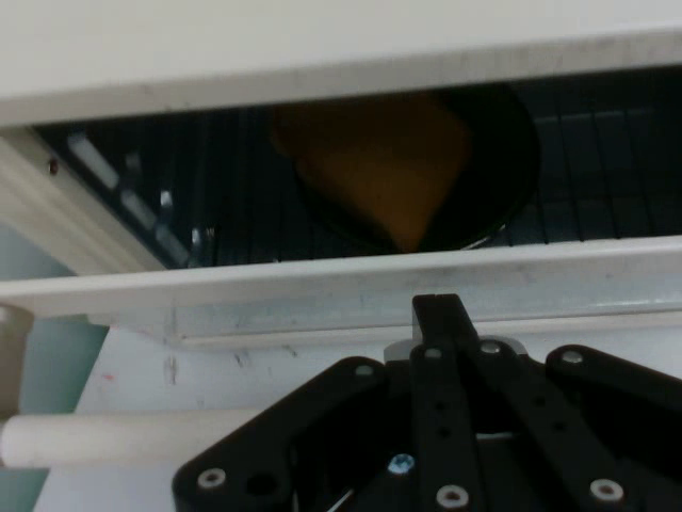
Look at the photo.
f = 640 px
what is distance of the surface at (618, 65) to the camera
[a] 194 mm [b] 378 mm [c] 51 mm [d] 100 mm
[a] 194 mm
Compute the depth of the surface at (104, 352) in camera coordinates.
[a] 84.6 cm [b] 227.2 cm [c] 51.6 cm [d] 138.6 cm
[c] 51.6 cm
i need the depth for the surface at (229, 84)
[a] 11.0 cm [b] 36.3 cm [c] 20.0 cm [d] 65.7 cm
[c] 20.0 cm
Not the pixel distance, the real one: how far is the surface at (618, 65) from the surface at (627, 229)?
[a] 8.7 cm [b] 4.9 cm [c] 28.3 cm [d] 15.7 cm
[c] 28.3 cm
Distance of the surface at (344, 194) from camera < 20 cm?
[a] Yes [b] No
[b] No
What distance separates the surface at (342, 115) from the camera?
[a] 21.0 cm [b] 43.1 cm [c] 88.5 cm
[b] 43.1 cm
